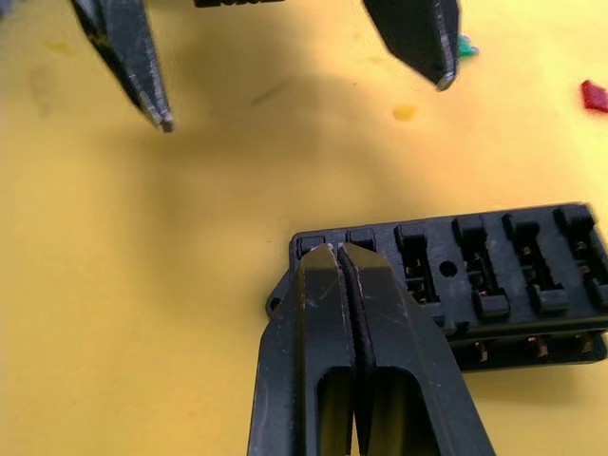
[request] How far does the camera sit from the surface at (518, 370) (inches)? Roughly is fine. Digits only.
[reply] 4
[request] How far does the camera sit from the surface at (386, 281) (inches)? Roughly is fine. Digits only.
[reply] 3
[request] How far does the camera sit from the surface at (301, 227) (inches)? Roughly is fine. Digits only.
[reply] 5
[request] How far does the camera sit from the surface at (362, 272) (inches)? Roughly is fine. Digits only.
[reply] 3
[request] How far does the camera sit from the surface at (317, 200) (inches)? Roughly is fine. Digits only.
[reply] 5
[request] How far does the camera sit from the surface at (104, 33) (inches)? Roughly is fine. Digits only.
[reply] 3
